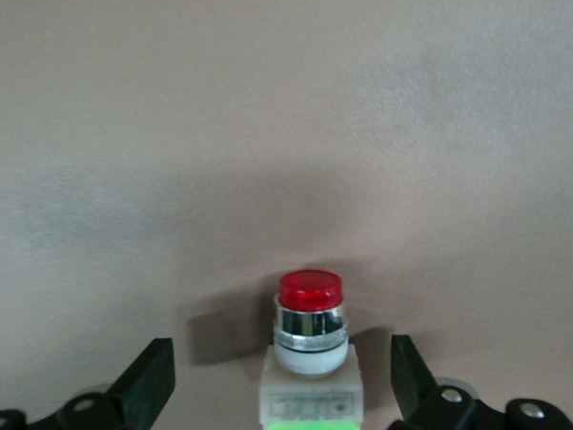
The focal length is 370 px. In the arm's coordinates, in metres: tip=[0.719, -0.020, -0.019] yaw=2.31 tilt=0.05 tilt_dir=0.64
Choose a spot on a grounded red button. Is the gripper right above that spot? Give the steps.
Grounded red button: at (309, 349)
Going straight down, the gripper lands at: (284, 345)
Error right in the picture ≈ 0.011 m
Error up in the picture ≈ 0.015 m
Picture right, in the arm's axes = (cos(yaw), sin(yaw)) = (cos(2.31), sin(2.31)) = (-0.674, 0.739)
Picture up, in the arm's axes = (-sin(yaw), cos(yaw)) = (-0.739, -0.674)
Move = error right * picture right + error up * picture up = 0.011 * (-0.674, 0.739) + 0.015 * (-0.739, -0.674) = (-0.018, -0.002) m
New position = tip + move = (0.719, -0.020) + (-0.018, -0.002) = (0.701, -0.022) m
Distance to move = sqrt((-0.018)^2 + (-0.002)^2) = 0.018 m
Lined up (within 0.02 m)? 0.018 < 0.02, so yes
